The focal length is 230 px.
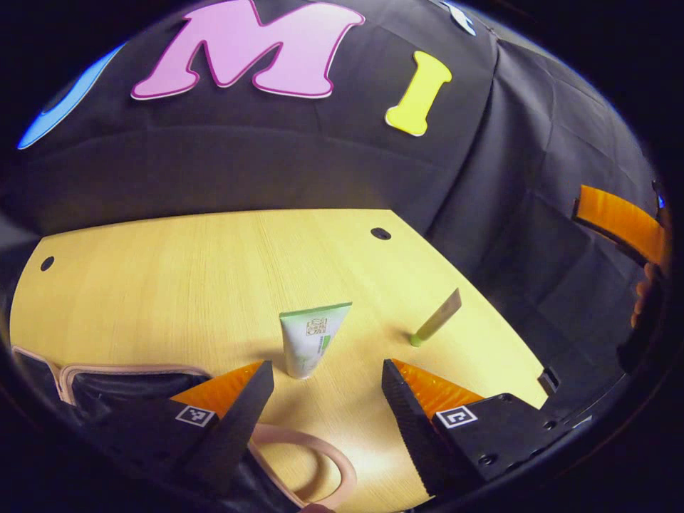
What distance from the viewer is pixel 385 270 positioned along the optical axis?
17.95 inches

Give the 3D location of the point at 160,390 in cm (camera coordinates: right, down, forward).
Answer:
(-18.9, 16.1, 14.0)

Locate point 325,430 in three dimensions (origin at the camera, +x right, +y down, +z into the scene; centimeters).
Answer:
(-1.5, 21.9, 18.2)

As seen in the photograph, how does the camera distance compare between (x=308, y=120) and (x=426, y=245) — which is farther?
(x=426, y=245)

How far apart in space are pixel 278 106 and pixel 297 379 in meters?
0.485

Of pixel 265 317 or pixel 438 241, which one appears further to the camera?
pixel 438 241

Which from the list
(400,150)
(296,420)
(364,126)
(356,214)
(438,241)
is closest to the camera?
(296,420)

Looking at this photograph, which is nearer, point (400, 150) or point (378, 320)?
point (378, 320)

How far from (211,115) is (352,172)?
0.347 meters

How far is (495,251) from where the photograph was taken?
2.272 feet

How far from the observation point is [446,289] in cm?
45.6

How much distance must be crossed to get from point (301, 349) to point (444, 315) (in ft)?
0.642

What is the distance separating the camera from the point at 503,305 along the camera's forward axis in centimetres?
69.7

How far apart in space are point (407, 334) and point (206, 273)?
34.4 centimetres

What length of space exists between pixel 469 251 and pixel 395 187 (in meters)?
0.420

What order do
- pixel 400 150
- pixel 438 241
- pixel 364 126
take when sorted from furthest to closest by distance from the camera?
pixel 438 241 > pixel 400 150 > pixel 364 126

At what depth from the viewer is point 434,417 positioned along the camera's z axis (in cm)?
6.7

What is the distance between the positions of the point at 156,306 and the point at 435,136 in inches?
28.97

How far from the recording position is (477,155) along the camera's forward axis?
1.984ft

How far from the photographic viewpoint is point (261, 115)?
1.039ft

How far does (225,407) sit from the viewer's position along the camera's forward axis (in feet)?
0.243

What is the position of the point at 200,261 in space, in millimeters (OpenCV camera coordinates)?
(-245, 9, 342)

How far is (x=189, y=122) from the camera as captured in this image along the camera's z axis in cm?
26.1
